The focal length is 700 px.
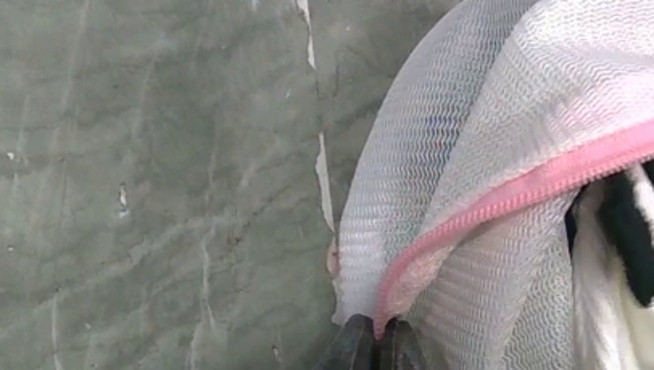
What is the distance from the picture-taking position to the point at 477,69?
0.464ft

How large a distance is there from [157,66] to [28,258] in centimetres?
4.9

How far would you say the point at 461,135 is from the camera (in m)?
0.133

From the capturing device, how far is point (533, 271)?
0.392 ft

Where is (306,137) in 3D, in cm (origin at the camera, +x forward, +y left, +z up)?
(17.7, 0.4, 1.2)

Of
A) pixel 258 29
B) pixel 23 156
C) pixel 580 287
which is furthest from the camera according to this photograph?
pixel 258 29

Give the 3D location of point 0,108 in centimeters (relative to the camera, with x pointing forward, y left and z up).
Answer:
(15.0, 6.5, 1.5)

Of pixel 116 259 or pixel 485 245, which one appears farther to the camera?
pixel 116 259

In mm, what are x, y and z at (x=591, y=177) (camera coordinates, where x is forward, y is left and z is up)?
(114, -45, 1)

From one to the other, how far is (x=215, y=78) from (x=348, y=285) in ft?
0.188

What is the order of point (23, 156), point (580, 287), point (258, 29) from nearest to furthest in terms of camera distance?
1. point (580, 287)
2. point (23, 156)
3. point (258, 29)

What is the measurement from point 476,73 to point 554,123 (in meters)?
0.027

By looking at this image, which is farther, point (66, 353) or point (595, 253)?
point (66, 353)

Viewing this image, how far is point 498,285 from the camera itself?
12.1 centimetres

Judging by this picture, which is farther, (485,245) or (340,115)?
(340,115)

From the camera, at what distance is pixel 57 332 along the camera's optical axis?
15.3 cm

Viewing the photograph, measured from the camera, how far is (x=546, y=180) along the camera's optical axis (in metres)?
0.115

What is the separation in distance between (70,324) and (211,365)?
0.033 metres

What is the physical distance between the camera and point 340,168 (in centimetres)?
18.1

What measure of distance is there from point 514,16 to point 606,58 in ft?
0.075

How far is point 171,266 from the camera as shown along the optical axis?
0.536 ft

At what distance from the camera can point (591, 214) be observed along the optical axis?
0.124 meters

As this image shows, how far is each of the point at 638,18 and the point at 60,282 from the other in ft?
0.423
